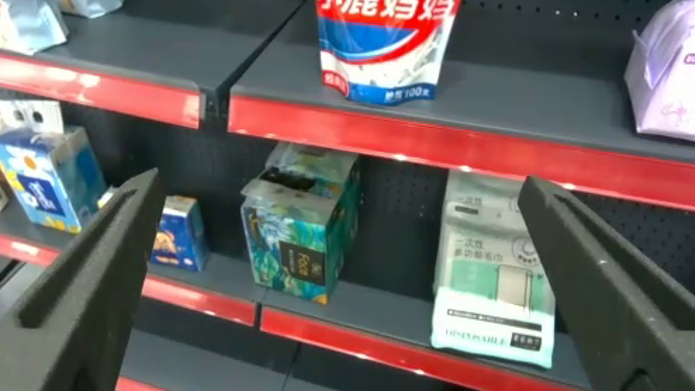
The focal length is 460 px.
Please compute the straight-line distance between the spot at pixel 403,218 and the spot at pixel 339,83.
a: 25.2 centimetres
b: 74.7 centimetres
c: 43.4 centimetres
c
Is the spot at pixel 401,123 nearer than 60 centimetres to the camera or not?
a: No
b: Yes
b
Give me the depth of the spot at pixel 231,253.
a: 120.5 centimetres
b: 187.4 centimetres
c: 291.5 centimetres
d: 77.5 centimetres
d
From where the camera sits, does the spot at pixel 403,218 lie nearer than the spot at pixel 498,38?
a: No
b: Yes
a
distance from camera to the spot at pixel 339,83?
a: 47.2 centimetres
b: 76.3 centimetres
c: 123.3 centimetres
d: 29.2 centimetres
a
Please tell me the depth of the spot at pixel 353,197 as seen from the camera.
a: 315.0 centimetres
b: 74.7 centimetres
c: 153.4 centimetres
b
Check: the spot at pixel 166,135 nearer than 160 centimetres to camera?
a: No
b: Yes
b
